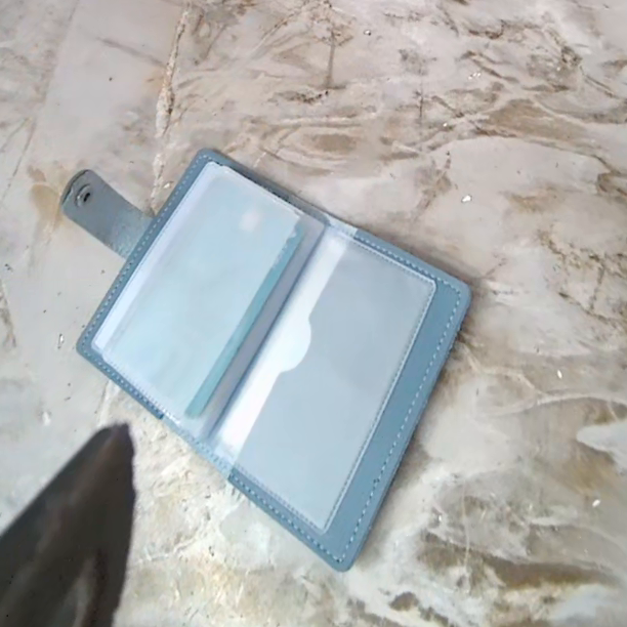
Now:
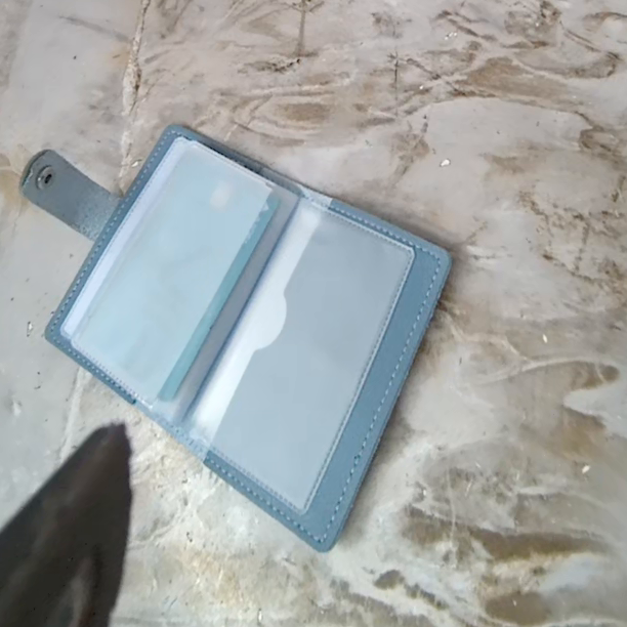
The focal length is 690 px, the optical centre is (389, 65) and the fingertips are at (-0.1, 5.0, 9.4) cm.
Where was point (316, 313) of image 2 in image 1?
[339, 339]
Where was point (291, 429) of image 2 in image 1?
[313, 451]
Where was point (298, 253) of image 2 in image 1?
[323, 280]
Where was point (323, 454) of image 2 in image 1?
[343, 476]
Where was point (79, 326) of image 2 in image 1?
[110, 341]
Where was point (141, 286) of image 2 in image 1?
[171, 304]
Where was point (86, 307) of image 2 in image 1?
[117, 323]
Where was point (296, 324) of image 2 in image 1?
[320, 348]
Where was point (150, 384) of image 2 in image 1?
[177, 400]
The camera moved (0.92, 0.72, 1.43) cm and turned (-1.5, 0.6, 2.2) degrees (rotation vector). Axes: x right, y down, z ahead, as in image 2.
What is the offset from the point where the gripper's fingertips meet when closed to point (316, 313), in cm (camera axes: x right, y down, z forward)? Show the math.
In image 1: (339, 339)
Lens distortion: small
With the camera's turn undone = (339, 339) rotated by (1.5, -0.6, -2.2) degrees = (342, 320)
Disparity in x = 342 - 316 = 26 px
Pixels from centre = 342 - 389 = -47 px
Depth = (focal length × move right - pixels from centre × move ahead) / disparity = (690 × 0.92 - (-47) × 1.43) / 26 = (634.8 - (-67.21)) / 26 = 702.01 / 26 = 27.0 cm
Right of the camera ≈ -2.8 cm
Down from the camera ≈ 9.1 cm
From the fingertips = (right, down, depth) - fingertips = (-2.8, 9.1, 27.0) - (-0.1, 5.0, 9.4) = (-2.7, 4.1, 17.6) cm
Between the fingers? no
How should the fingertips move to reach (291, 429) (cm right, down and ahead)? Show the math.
In image 1: (313, 451)
Lens distortion: small
With the camera's turn undone = (313, 451) rotated by (1.5, -0.6, -2.2) degrees = (321, 431)
Disparity in x = 321 - 291 = 30 px
Pixels from centre = 321 - 389 = -68 px
Depth = (focal length × move right - pixels from centre × move ahead) / disparity = (690 × 0.92 - (-68) × 1.43) / 30 = (634.8 - (-97.24)) / 30 = 732.04 / 30 = 24.4 cm
Right of the camera ≈ -3.4 cm
Down from the camera ≈ 12.1 cm
From the fingertips = (right, down, depth) - fingertips = (-3.4, 12.1, 24.4) - (-0.1, 5.0, 9.4) = (-3.3, 7.1, 15.0) cm
Between the fingers? no
